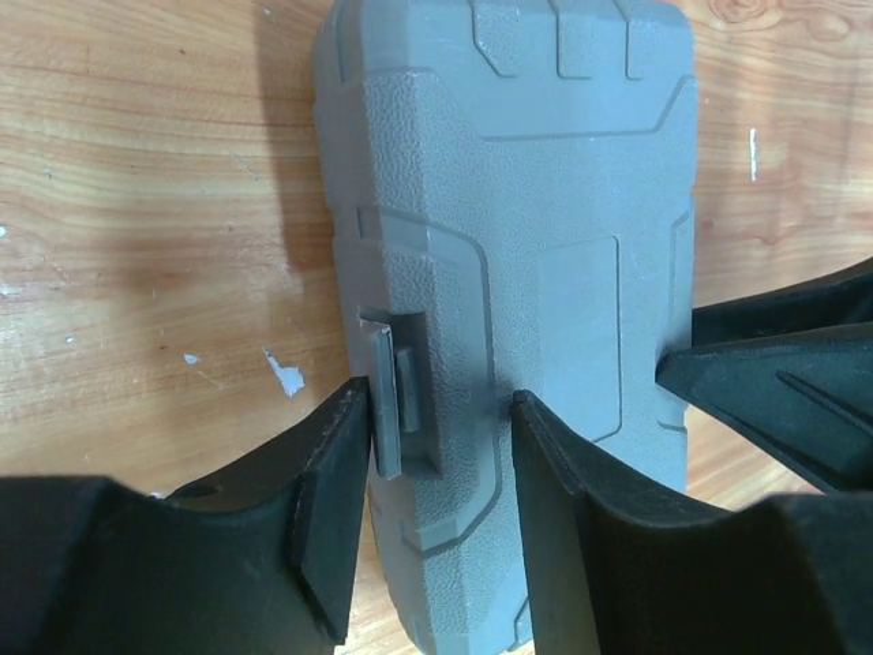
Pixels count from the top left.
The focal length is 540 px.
With respect to the gripper tips, the lateral displacement of the grey plastic tool case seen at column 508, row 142 is 1.5 cm to the right.
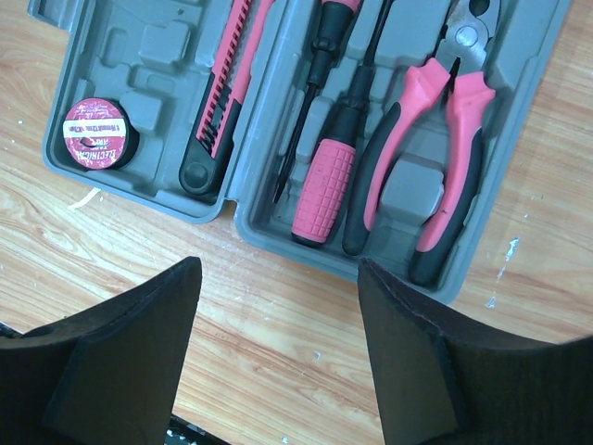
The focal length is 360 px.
With respect to the gripper tips, the lateral displacement of the grey plastic tool case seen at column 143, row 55 is 8.2 cm to the left.
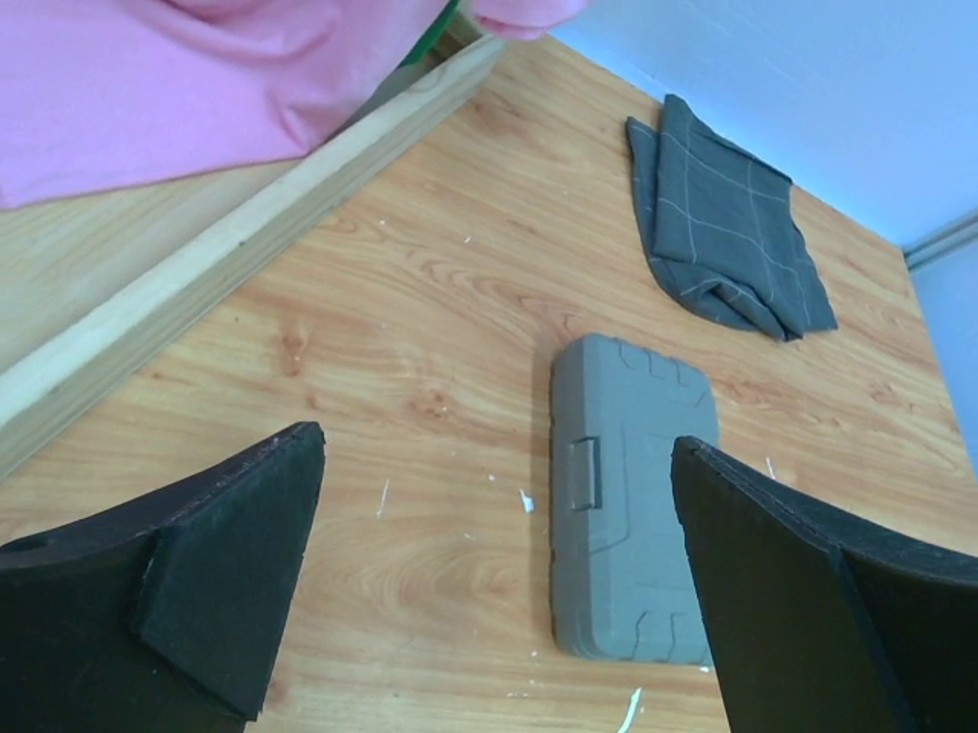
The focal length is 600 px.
With respect to the gripper tips, the lateral displacement of the grey plastic tool case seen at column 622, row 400 is 7.6 cm to the right.
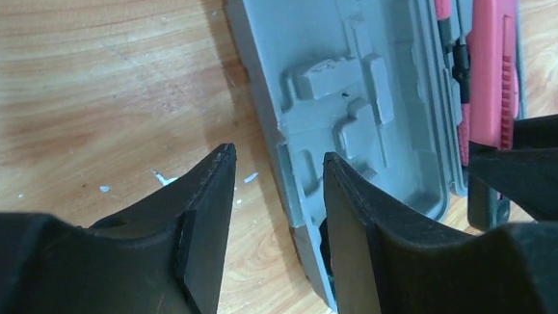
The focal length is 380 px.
With respect to the gripper tips, the lateral displacement of the case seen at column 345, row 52 is 3.6 cm to the right.
